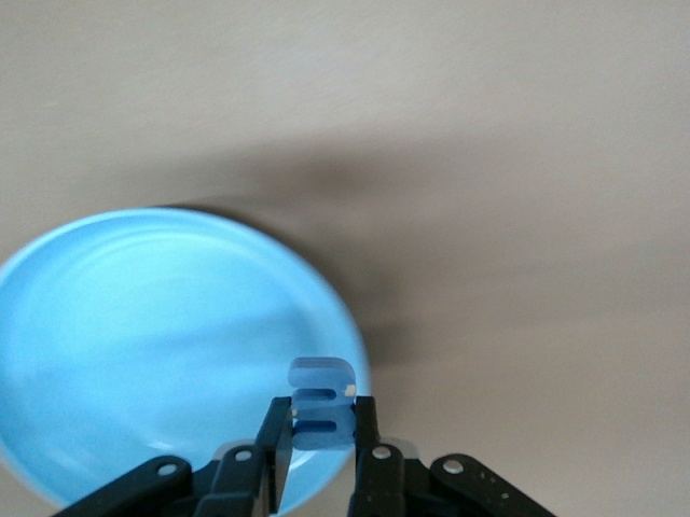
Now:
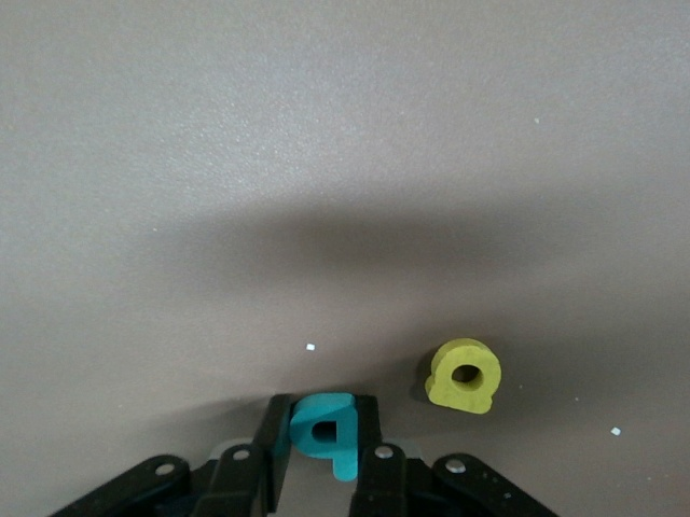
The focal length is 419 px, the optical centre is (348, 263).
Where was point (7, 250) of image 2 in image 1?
[582, 211]
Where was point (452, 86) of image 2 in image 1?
out of view
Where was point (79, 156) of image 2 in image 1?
[645, 155]
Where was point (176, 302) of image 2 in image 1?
[666, 248]
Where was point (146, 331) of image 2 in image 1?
[642, 265]
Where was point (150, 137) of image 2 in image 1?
out of view
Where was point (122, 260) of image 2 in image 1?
[646, 221]
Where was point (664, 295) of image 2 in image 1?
out of view
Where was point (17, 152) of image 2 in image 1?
[611, 150]
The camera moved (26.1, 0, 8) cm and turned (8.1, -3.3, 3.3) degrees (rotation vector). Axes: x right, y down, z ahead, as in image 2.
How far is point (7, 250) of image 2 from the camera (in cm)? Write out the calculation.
Match in image 1: (582, 211)
Lens distortion: small
Corrected for the turn = (582, 211) rotated by (-8.1, 3.3, -3.3) degrees = (610, 255)
Shift in x = 610 - 7 = 603 px
Pixels from centre = 610 - 348 = 262 px
Depth = (focal length * move right - pixels from centre * move ahead) / shift = (419 * 26.1 - 262 * 8) / 603 = (10935.9 - 2096) / 603 = 8839.9 / 603 = 14.7 cm
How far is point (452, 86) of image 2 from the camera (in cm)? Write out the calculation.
Match in image 1: out of view, so can't triangulate
Depth by eye: about 14.0 cm
